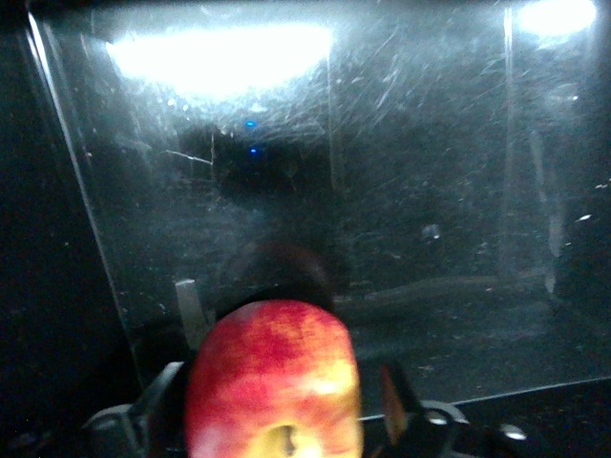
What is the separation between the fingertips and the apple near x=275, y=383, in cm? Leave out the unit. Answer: 3.4
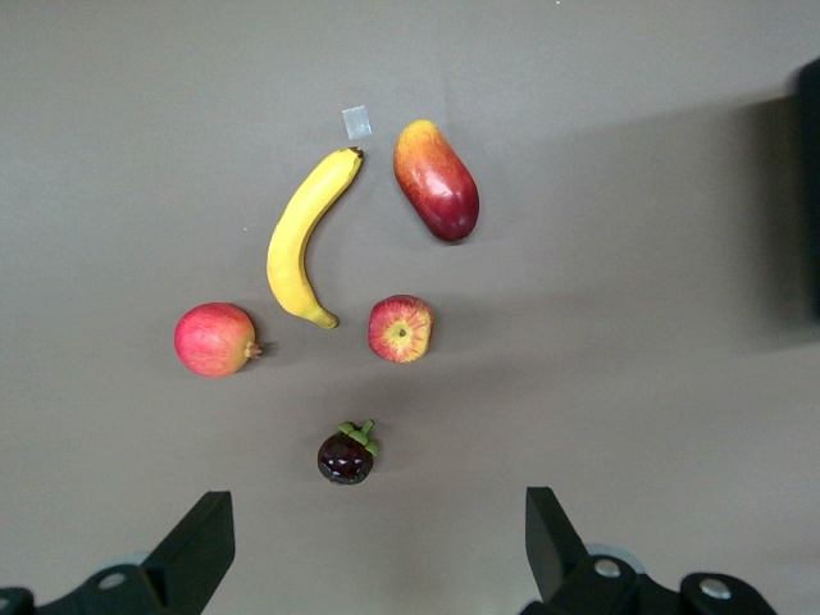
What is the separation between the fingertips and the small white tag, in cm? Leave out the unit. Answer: 43.2
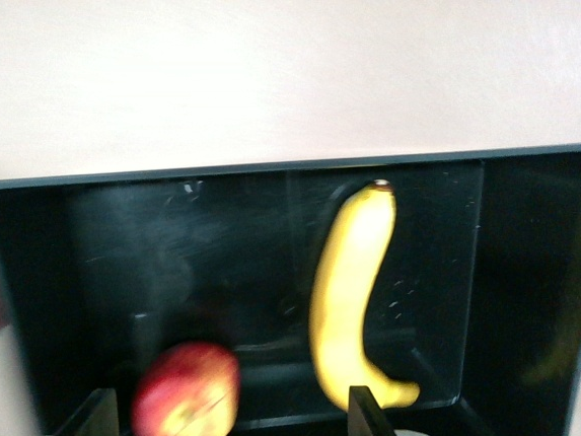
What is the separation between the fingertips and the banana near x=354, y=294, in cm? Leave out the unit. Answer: 14.2
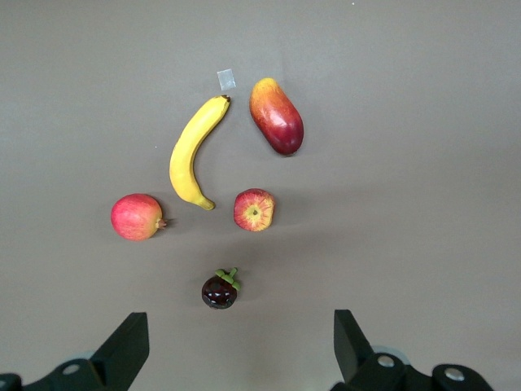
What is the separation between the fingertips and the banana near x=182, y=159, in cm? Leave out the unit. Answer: 37.5
